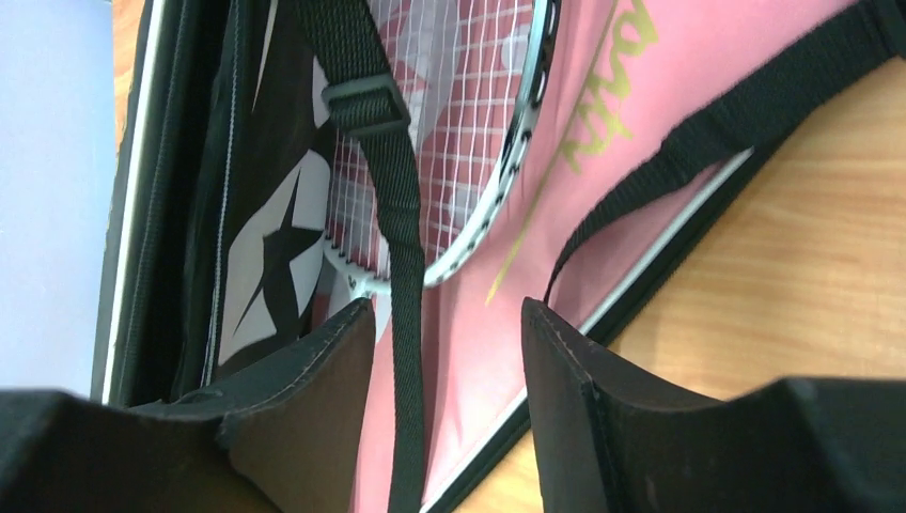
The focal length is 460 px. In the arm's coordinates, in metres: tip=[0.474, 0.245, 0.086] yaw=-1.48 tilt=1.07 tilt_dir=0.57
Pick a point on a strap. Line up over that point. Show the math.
Strap: pixel (854, 43)
Where the gripper would land: (509, 299)
Error right in the picture ≈ 0.106 m
Error up in the picture ≈ 0.068 m
Picture right, in the arm's axes = (cos(yaw), sin(yaw)) = (cos(-1.48), sin(-1.48)) = (0.091, -0.996)
Picture up, in the arm's axes = (-sin(yaw), cos(yaw)) = (0.996, 0.091)
Move = error right × picture right + error up × picture up = 0.106 × (0.091, -0.996) + 0.068 × (0.996, 0.091) = (0.077, -0.099) m
Goal = tip + move = (0.474, 0.245) + (0.077, -0.099) = (0.551, 0.146) m
Distance to move = √(0.077² + (-0.099)²) = 0.125 m
Lined up to begin with (within 0.02 m)? 0.125 ≥ 0.02, so no
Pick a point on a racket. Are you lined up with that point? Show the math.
Racket: pixel (470, 47)
Where the gripper would land: (509, 299)
Error right in the picture ≈ -0.007 m
Error up in the picture ≈ 0.099 m
Picture right, in the arm's axes = (cos(yaw), sin(yaw)) = (cos(-1.48), sin(-1.48)) = (0.091, -0.996)
Picture up, in the arm's axes = (-sin(yaw), cos(yaw)) = (0.996, 0.091)
Move = error right × picture right + error up × picture up = -0.007 × (0.091, -0.996) + 0.099 × (0.996, 0.091) = (0.098, 0.016) m
Goal = tip + move = (0.474, 0.245) + (0.098, 0.016) = (0.572, 0.261) m
Distance to move = √(0.098² + 0.016²) = 0.099 m
Lined up (within 0.02 m)? 0.099 ≥ 0.02, so no
